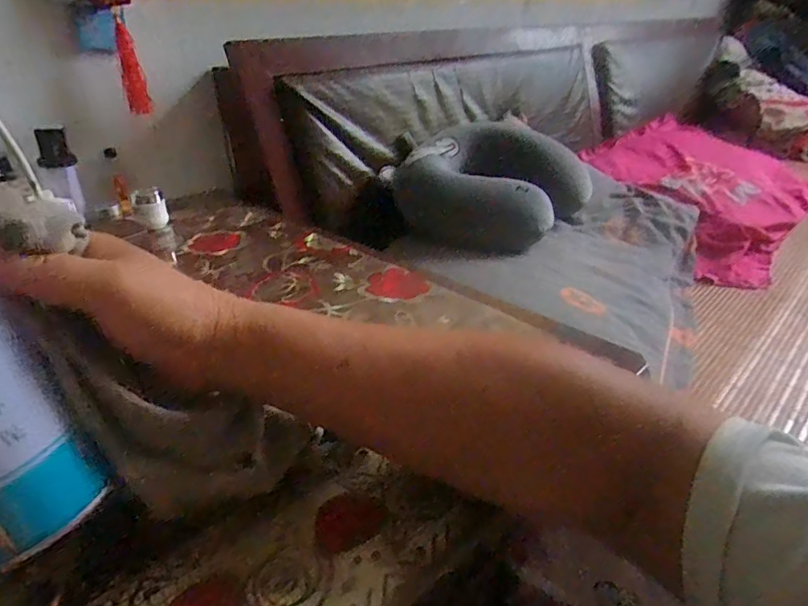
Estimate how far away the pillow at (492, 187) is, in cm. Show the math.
Endpoints: (391, 186), (592, 186)
True size ≈ 31.2 cm
Size in pixels = 592 - 391 = 201 px
Focal length ≈ 520 px
Depth = focal length * true size / size in pixels = 520 * 31.2 / 201 = 80.7 cm
